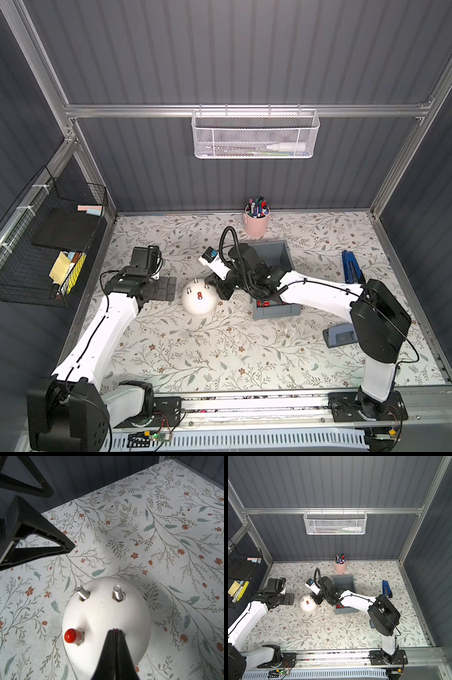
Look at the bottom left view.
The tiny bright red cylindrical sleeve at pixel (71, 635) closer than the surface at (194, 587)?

Yes

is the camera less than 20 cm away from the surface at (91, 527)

No

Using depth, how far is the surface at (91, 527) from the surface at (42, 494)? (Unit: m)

About 0.177 m

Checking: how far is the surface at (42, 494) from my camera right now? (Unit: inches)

About 7.2 in

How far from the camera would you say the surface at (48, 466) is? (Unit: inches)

About 14.3 in

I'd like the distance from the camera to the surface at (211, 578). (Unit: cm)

About 24.5 cm

